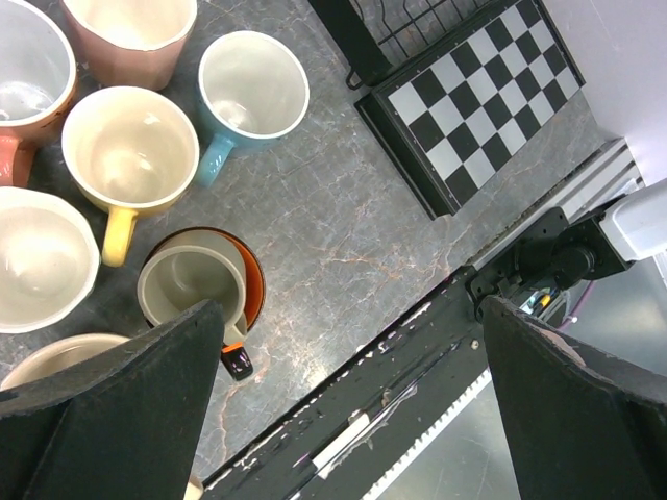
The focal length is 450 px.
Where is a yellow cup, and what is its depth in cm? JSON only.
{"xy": [130, 146], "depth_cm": 36.5}
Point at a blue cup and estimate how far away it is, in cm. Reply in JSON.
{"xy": [253, 99], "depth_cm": 40.2}
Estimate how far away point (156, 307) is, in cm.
29.0
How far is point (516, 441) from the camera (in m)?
0.117
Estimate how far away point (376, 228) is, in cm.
48.9
